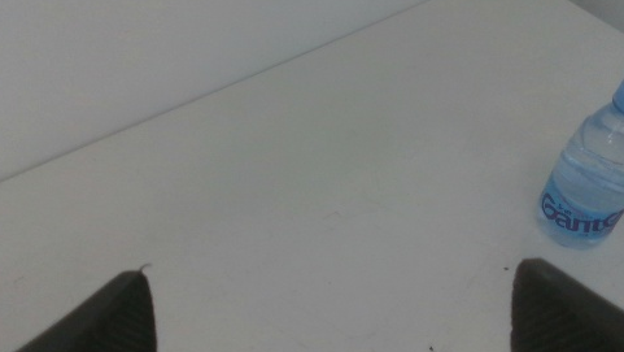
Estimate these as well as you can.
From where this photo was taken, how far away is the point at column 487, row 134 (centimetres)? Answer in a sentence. The point at column 487, row 134 sits 62.2 cm from the camera.
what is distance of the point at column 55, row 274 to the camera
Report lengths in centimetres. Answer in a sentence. The camera sees the point at column 55, row 274 at a depth of 53.1 cm.
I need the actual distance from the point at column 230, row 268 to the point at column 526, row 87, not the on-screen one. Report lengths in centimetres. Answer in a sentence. The distance from the point at column 230, row 268 to the point at column 526, row 87 is 38.9 cm.
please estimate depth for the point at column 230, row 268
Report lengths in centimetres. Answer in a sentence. From where the picture was taken, the point at column 230, row 268 is about 54.3 cm away.
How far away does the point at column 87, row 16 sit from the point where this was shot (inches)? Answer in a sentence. The point at column 87, row 16 is at a depth of 20.6 in.
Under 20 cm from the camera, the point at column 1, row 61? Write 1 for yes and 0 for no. 0
